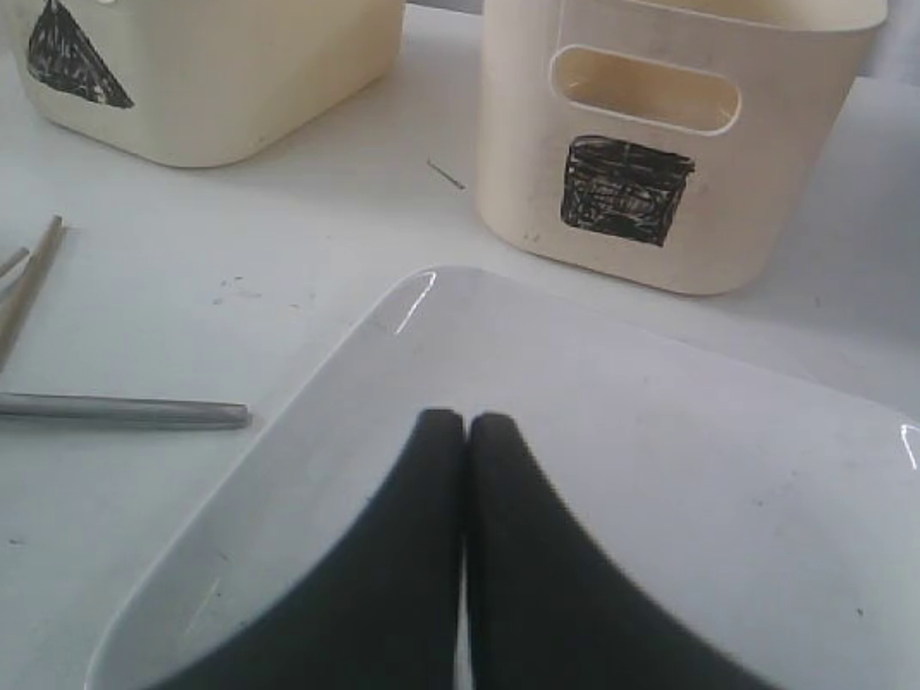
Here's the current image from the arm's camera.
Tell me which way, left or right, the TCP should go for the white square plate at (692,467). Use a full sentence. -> To reach the white square plate at (692,467), the hand has to go right.
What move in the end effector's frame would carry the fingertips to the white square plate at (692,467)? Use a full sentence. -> Go 91 mm to the right, 127 mm down and 179 mm forward.
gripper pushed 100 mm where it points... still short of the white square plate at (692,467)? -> yes
